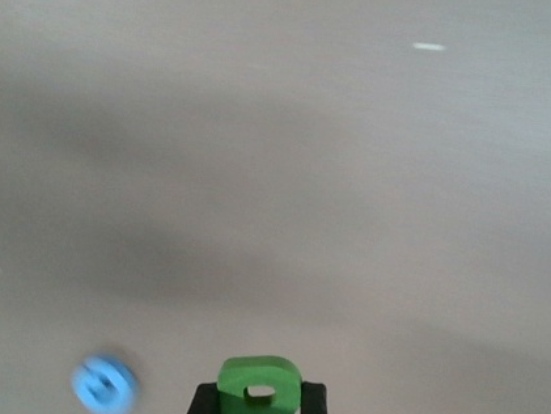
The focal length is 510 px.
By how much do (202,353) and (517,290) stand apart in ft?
0.571

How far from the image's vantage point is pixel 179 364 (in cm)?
28.6

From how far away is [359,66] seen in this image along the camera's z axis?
0.245m

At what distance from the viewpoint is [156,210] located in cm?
27.0

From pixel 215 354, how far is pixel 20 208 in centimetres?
13.2

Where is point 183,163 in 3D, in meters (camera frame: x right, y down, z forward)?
(-0.047, -0.022, 0.263)

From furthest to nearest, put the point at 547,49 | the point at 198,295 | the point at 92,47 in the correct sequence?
the point at 198,295 > the point at 92,47 > the point at 547,49

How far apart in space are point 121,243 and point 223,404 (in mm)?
146

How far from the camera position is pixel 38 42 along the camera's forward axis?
259 millimetres

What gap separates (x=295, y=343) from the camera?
0.908 ft

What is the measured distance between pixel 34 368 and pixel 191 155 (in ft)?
0.525

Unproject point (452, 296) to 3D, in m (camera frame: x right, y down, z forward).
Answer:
(0.094, 0.047, 0.263)

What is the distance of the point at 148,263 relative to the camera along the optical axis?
276 mm

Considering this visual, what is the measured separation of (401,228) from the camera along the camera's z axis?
25.8 cm

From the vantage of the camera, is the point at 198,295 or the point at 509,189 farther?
the point at 198,295

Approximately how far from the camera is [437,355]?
27.0 cm

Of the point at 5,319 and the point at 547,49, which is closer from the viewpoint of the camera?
the point at 547,49

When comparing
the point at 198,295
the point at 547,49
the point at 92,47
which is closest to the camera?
the point at 547,49

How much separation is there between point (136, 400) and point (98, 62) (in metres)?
0.189

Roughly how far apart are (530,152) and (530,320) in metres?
0.089

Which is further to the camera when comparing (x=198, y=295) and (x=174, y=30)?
(x=198, y=295)

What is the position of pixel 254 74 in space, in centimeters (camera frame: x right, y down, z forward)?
(-1.0, -6.5, 25.1)

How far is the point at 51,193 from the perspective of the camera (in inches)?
10.78
